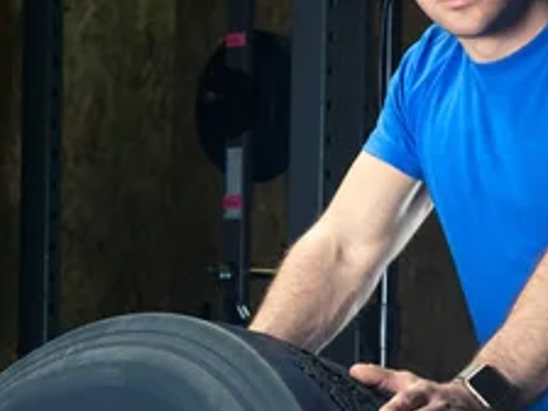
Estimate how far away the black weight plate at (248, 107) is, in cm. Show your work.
Edges: (253, 30), (253, 184)
Real size ≈ 36.8 cm
Apparent size = 184 - 30 = 154 px
Focal length ≈ 1880 px
Depth = focal length * real size / apparent size = 1880 * 36.8 / 154 = 449.2 cm
